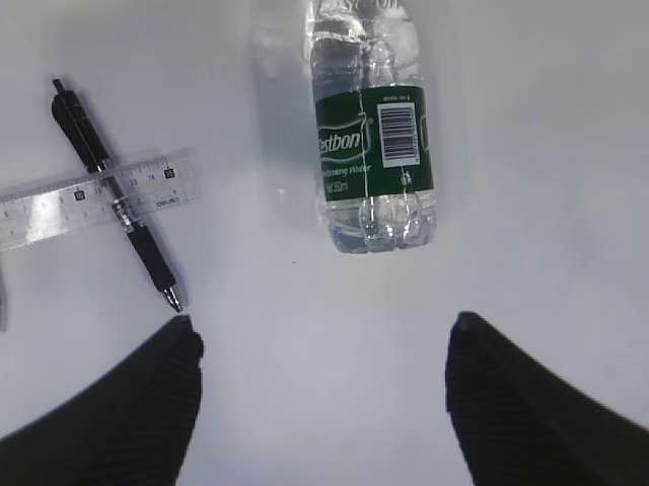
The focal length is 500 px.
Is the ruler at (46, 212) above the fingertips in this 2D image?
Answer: Yes.
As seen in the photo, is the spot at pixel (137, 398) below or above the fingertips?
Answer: In the photo, the spot at pixel (137, 398) is below the fingertips.
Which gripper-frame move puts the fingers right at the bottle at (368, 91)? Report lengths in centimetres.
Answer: 2.6 centimeters right, 3.1 centimeters up and 15.0 centimeters forward in the hand's frame.
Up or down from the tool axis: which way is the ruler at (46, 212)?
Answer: In the end effector's frame, pointing straight at the ruler at (46, 212) requires the gripper to move down.
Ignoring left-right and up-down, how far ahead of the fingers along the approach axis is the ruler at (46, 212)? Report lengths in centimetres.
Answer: 15.9 centimeters ahead.
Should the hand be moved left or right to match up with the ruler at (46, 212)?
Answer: Left!
